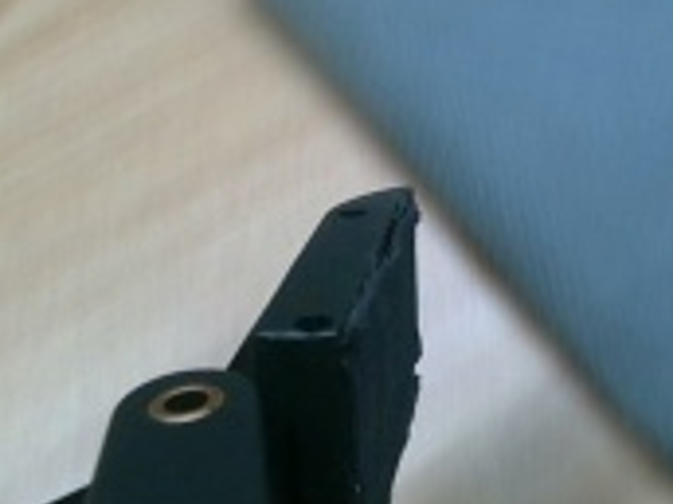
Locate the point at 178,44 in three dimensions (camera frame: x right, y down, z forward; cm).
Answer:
(-3.0, -4.1, 17.6)

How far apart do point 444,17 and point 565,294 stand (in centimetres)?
6.9

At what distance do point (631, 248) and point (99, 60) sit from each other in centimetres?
10.9

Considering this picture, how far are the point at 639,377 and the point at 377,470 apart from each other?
61 millimetres

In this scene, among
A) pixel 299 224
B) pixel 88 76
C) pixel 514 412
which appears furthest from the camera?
pixel 88 76

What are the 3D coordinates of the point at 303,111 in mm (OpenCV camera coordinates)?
(-6, -27, 164)

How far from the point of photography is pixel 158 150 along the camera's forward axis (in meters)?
0.163

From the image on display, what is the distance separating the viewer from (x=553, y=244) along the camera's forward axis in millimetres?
142

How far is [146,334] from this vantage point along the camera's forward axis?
144 millimetres

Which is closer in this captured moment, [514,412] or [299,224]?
[514,412]

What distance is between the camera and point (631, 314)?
13.2cm

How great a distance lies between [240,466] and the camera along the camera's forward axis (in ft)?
0.217

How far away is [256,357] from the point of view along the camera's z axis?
0.075 meters

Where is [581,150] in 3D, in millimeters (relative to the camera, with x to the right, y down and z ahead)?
(45, -19, 152)

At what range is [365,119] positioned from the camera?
162mm

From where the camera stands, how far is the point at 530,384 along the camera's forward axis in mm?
132

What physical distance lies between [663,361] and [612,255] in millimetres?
21

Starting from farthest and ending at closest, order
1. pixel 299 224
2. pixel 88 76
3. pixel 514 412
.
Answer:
pixel 88 76, pixel 299 224, pixel 514 412

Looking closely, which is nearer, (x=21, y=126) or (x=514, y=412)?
(x=514, y=412)

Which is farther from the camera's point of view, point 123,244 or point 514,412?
point 123,244

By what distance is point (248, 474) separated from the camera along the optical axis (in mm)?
65

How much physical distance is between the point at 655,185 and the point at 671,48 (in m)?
0.037

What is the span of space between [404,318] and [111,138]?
0.091 meters
